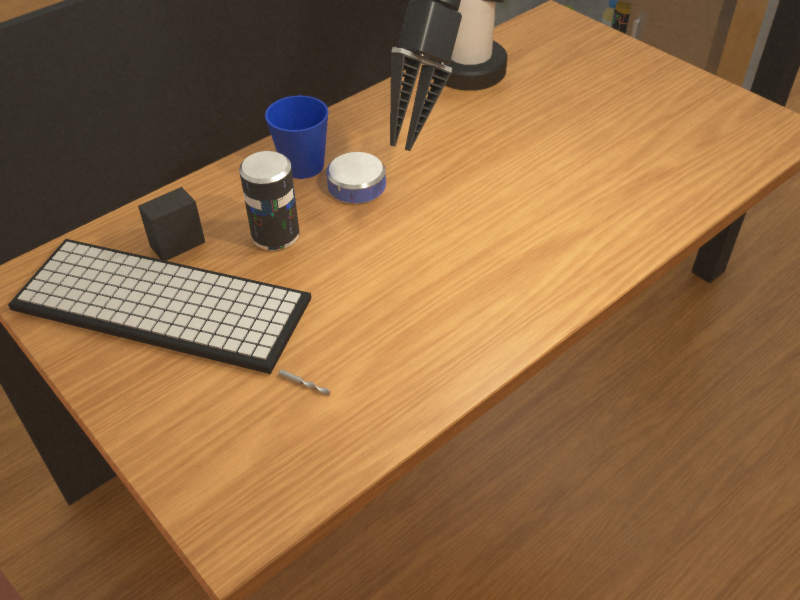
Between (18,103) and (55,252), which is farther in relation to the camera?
(18,103)

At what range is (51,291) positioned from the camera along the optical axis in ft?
3.54

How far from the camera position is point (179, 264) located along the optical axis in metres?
1.11

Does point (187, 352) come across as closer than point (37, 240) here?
Yes

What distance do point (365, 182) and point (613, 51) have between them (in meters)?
0.59

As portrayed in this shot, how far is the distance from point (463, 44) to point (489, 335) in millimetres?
576

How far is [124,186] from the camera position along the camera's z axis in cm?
155.9

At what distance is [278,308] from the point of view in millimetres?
1057

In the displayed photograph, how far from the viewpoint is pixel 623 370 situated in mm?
2188

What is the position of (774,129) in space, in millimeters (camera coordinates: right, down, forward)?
(587, -267, 1333)

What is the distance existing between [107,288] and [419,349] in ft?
1.33

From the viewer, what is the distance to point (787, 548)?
183.9 cm

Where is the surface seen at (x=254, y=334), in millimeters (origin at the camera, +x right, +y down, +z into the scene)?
(-175, 41, 1024)

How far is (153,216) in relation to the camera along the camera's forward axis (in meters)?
1.09

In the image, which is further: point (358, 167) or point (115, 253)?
point (358, 167)

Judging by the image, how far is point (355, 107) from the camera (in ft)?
4.56

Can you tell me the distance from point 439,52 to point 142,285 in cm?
47.5

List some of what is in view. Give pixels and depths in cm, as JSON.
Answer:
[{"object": "can", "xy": [356, 178], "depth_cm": 120.3}, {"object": "box", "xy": [172, 224], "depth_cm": 111.0}]
